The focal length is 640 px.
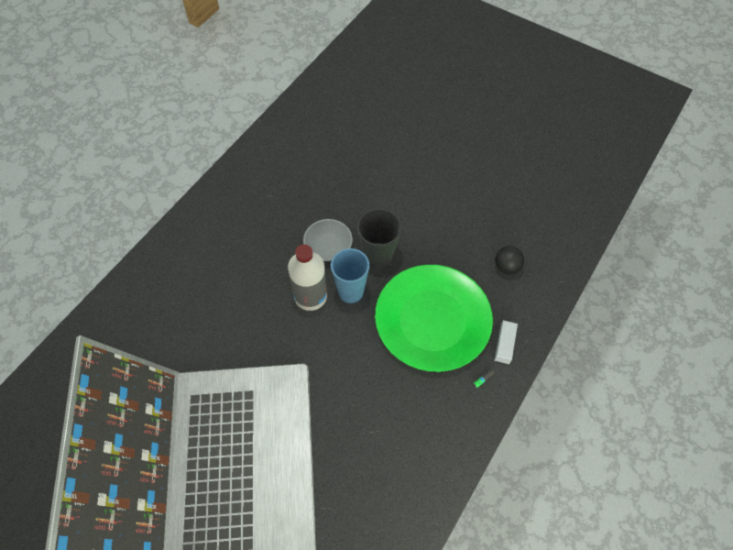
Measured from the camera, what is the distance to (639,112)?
147.9 centimetres

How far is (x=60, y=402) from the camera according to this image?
44.77 inches

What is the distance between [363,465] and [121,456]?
0.392 m

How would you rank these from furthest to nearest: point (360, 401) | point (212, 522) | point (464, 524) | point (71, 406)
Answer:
point (464, 524)
point (360, 401)
point (212, 522)
point (71, 406)

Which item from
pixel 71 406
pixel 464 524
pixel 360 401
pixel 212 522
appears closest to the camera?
pixel 71 406

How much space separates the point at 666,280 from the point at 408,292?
1188 mm

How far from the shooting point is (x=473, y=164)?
55.18 inches

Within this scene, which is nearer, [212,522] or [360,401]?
[212,522]

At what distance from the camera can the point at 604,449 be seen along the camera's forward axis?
1.779 metres

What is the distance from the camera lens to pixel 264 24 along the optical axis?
2.588 m

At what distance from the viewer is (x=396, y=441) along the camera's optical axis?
1110mm

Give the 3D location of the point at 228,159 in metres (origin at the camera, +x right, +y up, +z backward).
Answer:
(-0.304, 0.256, -1.403)

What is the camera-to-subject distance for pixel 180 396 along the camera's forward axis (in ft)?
3.716

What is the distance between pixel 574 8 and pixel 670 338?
1485mm

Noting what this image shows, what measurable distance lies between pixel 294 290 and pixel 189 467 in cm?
35.5

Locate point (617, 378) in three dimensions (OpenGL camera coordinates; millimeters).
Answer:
(741, -305, -1880)

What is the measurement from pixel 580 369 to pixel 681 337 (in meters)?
0.342

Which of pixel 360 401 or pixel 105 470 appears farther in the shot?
pixel 360 401

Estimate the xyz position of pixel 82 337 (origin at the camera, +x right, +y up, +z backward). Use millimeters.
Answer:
(-440, -97, -986)

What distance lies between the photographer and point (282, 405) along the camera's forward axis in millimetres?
1126

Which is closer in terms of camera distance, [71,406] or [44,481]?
[71,406]

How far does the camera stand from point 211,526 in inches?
40.50

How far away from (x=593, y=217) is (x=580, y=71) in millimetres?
428
